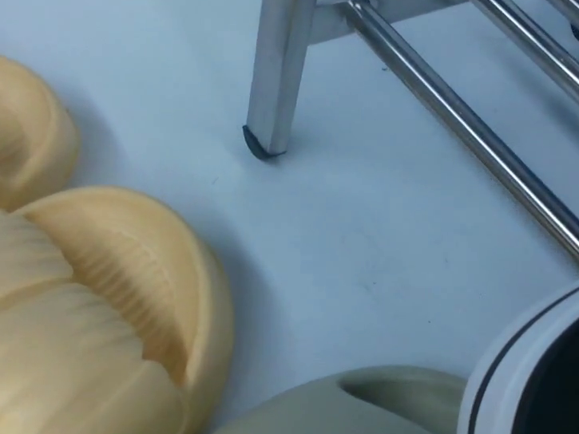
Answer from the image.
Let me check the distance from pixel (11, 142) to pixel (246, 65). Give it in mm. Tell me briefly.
In the real scene, pixel (11, 142) and pixel (246, 65) are separated by 120 mm, point to point.
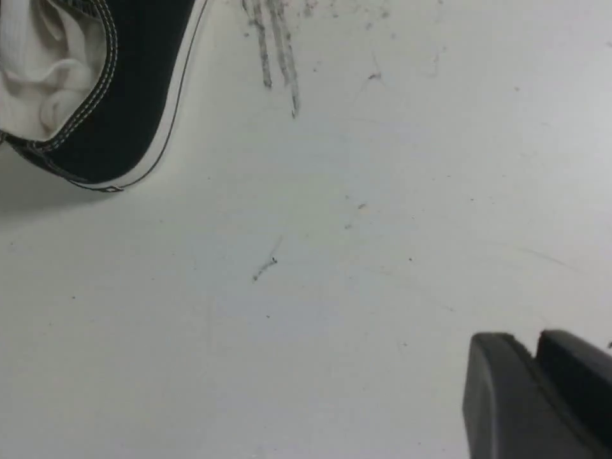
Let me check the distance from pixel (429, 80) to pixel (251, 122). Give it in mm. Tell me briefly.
In the real scene, pixel (429, 80) and pixel (251, 122) are separated by 99 mm, point to point.
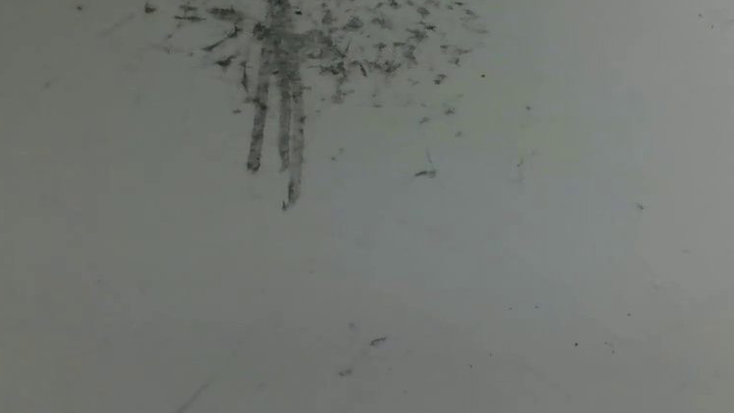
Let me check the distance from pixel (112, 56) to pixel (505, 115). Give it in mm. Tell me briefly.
In the real scene, pixel (112, 56) and pixel (505, 115) are separated by 153 mm, point to point.
